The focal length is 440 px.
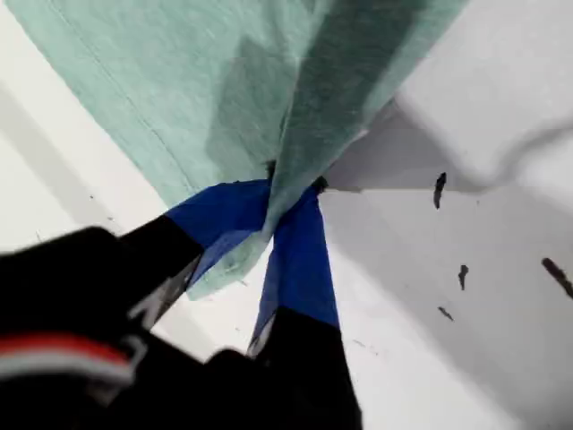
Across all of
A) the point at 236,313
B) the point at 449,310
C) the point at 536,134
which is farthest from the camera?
the point at 236,313

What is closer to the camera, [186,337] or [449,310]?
[449,310]

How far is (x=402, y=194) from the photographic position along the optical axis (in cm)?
14.6

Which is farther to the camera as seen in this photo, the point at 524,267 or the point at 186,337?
the point at 186,337

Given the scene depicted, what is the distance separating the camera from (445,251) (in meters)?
0.150

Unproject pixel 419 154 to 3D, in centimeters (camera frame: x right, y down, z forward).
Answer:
(4.2, -1.9, 13.5)

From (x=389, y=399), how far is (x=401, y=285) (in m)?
0.073

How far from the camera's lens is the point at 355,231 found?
0.537 feet

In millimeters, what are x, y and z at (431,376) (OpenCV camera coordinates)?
(62, 68, 187)

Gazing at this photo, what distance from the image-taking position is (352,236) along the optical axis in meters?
0.166

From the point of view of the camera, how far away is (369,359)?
0.199m

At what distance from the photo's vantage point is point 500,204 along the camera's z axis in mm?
131

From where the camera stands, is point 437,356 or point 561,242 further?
point 437,356

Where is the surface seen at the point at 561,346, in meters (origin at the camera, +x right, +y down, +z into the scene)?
(0.093, 0.044, 0.148)

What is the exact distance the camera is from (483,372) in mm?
171

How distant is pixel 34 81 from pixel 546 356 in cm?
25.5

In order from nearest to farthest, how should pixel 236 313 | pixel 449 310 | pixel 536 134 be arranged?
pixel 536 134, pixel 449 310, pixel 236 313

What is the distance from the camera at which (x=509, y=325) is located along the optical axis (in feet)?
0.505

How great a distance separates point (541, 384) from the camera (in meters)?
0.161

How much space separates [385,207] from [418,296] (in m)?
0.040

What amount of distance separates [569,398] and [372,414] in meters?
0.091

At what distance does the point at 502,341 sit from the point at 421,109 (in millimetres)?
91

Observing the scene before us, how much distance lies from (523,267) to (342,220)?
60 millimetres
